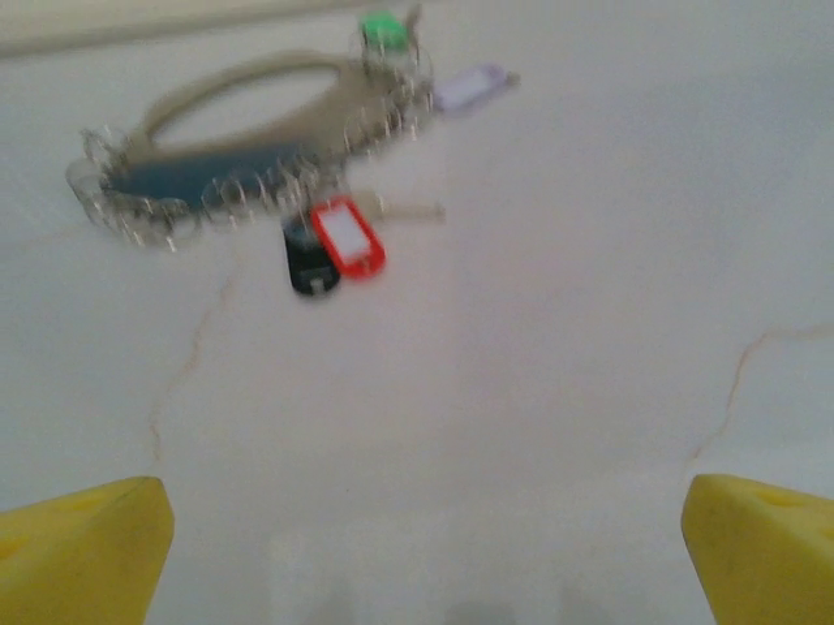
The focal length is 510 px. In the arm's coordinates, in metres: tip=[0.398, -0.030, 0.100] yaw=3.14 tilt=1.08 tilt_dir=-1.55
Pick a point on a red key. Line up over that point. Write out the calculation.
Red key: at (348, 237)
Where the gripper would land: (441, 573)
Gap right in the image ≈ -0.036 m
Gap up in the image ≈ 0.134 m
Image right, in the arm's axes = (cos(yaw), sin(yaw)) = (cos(3.14), sin(3.14)) = (-1.000, 0.002)
Image up, in the arm's axes = (-sin(yaw), cos(yaw)) = (-0.002, -1.000)
Move = gap right · image right + gap up · image up = -0.036 · (-1.000, 0.002) + 0.134 · (-0.002, -1.000) = (0.036, -0.134) m
New position = tip + move = (0.398, -0.030) + (0.036, -0.134) = (0.434, -0.164) m
Length of the move = √(0.036² + (-0.134)²) = 0.139 m
Lined up before the move (within 0.02 m)? 0.139 ≥ 0.02, so no
